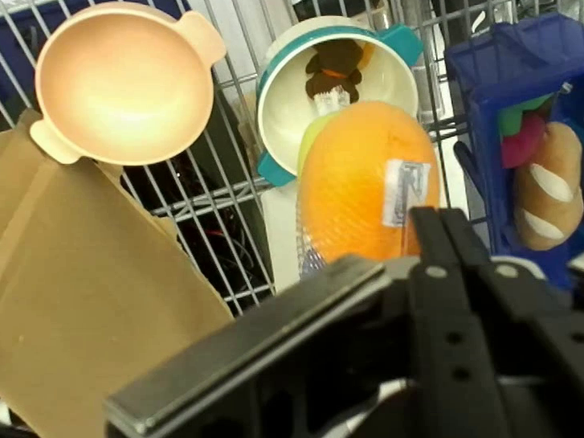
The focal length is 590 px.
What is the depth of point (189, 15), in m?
0.398
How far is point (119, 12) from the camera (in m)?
0.387
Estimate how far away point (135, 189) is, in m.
0.522
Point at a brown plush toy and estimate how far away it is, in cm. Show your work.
Position in the image: (334, 72)
Edges: (306, 68), (360, 71)
Apparent size = sqrt((360 - 306)**2 + (71 - 68)**2) = 54 px
Real size ~ 4.3 cm
Distance from the camera = focal length * real size / apparent size = 590 * 4.3 / 54 = 47.0 cm
